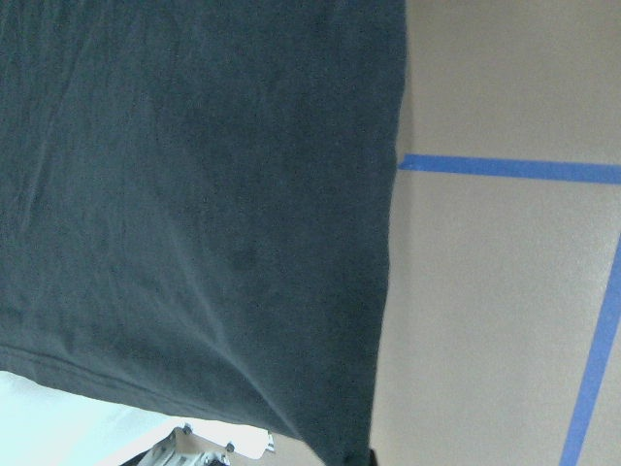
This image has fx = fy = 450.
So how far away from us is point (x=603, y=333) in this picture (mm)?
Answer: 251 mm
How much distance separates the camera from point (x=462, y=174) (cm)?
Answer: 24.7 cm
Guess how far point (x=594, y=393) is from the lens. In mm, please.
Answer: 270 mm
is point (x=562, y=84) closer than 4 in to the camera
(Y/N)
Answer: N
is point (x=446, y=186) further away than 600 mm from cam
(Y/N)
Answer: N
